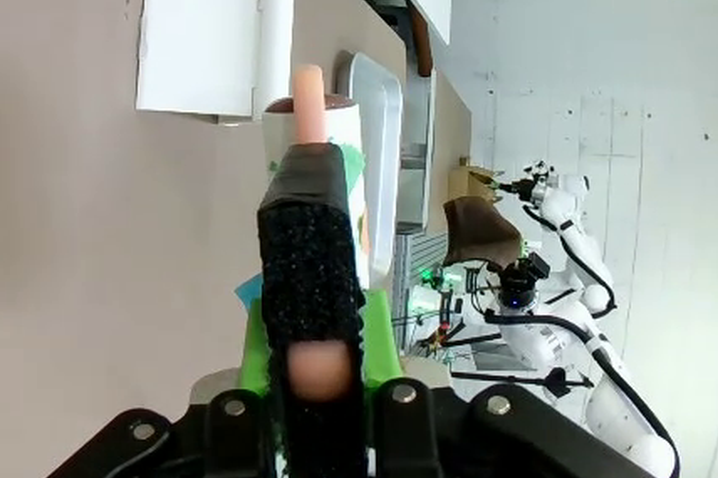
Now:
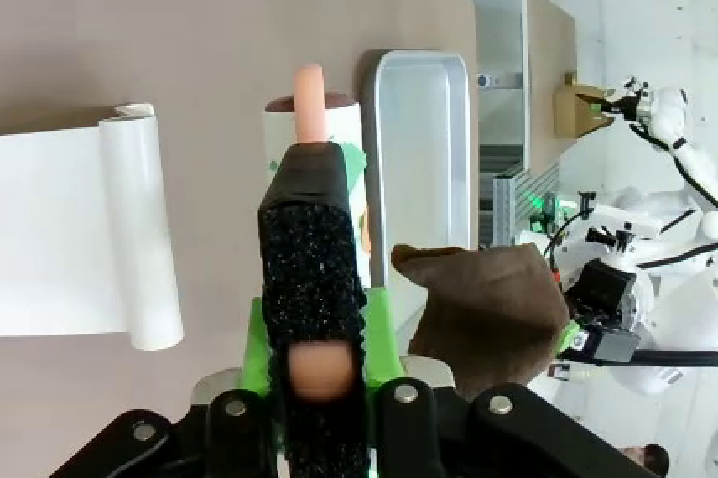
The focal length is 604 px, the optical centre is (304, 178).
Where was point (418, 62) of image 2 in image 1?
[371, 73]
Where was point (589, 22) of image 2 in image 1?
[483, 120]
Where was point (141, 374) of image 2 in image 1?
[205, 202]
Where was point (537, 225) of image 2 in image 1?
[428, 284]
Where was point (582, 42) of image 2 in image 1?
[476, 137]
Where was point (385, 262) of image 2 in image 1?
hidden
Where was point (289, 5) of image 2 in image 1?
out of view
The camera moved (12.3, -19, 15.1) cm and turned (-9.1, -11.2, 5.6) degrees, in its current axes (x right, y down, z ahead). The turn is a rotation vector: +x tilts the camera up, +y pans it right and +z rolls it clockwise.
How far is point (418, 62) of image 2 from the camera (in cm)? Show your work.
Same point in image 1: (371, 73)
Lens distortion: small
With the camera's turn undone = (371, 73) rotated by (9.1, 11.2, -5.6) degrees = (484, -49)
Disparity in y = -49 - 62 = -111 px
Pixels from centre = -49 - 178 = -227 px
Depth = (focal length * move down - pixels from centre * move ahead) / disparity = (604 * (-19) - (-227) * 15.1) / (-111) = (-11476 - (-3427.7)) / (-111) = -8048.3 / (-111) = 72.5 cm
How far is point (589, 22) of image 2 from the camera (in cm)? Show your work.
Same point in image 1: (483, 120)
Lens distortion: too large to triangulate
Estimated depth: about 363.3 cm
